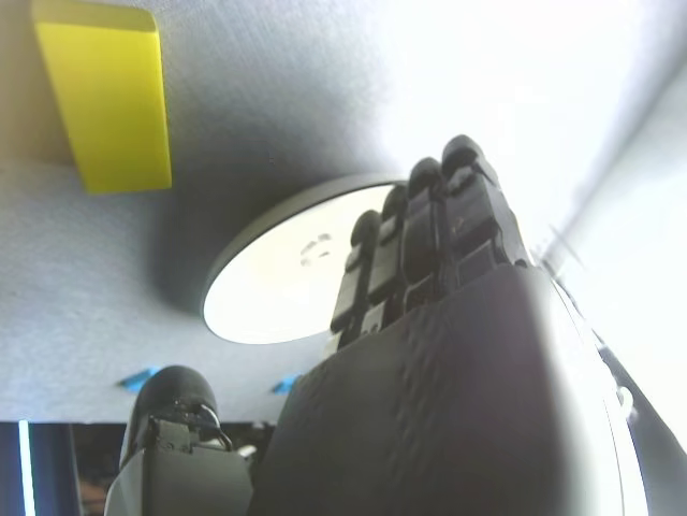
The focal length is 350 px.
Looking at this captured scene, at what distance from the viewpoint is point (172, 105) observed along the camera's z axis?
0.441 ft

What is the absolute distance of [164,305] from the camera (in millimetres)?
234

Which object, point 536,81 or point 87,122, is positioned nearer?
point 87,122

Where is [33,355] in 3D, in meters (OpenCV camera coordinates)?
(-0.207, 0.050, 0.215)

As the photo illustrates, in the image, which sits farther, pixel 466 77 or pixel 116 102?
pixel 466 77

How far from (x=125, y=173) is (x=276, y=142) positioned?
65 millimetres

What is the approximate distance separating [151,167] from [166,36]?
0.151 ft

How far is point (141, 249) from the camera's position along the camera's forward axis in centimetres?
18.6

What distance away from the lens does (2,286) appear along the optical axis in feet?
0.54

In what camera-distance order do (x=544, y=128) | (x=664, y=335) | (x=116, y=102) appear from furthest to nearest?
(x=664, y=335) > (x=544, y=128) > (x=116, y=102)

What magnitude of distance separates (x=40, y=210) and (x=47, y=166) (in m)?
0.02

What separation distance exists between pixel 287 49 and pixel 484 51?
0.352 feet

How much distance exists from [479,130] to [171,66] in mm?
183

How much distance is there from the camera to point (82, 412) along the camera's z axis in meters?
0.31

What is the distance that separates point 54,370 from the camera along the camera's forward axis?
23.9cm

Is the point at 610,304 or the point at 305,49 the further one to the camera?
the point at 610,304

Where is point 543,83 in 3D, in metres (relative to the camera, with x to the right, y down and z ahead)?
(0.113, -0.123, 0.226)

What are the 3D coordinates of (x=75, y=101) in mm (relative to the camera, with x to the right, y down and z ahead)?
(-89, -53, 106)

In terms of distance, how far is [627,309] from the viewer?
510 mm

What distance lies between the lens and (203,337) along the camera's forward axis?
11.64 inches

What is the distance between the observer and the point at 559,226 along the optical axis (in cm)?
48.6

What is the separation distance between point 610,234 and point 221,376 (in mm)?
504

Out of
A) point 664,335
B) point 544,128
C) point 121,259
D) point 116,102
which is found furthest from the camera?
point 664,335
